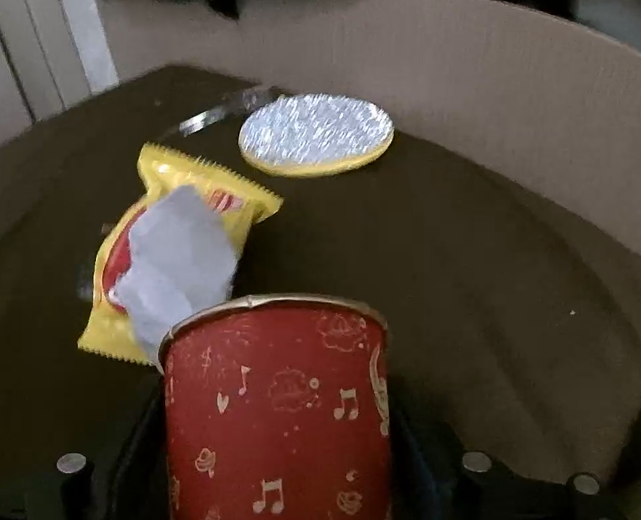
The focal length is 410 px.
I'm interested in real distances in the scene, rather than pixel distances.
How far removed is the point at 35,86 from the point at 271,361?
86.8 centimetres

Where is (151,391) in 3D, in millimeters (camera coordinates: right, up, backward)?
(-44, -35, -97)

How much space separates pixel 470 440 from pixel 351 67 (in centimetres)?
27.0

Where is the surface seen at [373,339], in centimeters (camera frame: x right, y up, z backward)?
(1.3, -1.9, -9.6)

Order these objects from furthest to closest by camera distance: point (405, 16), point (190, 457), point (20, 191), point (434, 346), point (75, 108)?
point (75, 108), point (20, 191), point (405, 16), point (434, 346), point (190, 457)

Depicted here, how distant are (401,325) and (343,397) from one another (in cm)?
8.7

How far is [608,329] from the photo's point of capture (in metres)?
0.156

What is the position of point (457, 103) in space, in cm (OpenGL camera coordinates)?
(9.2, 10.3, -24.2)

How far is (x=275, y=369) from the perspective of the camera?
84mm

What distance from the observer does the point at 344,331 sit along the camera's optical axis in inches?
3.62

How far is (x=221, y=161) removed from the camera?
26.5 cm

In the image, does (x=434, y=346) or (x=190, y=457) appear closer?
(x=190, y=457)

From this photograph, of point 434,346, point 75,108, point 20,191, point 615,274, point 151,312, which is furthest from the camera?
point 75,108

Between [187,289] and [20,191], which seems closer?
[187,289]

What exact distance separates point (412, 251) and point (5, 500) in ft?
0.616

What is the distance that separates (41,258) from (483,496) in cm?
25.2

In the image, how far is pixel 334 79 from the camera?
1.023 ft

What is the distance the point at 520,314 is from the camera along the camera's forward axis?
0.166m

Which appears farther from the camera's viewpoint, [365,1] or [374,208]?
[365,1]

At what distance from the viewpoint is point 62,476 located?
5.9 centimetres

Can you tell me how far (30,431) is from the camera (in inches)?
5.03

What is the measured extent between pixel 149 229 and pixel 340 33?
226mm

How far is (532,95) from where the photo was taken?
19.8 cm
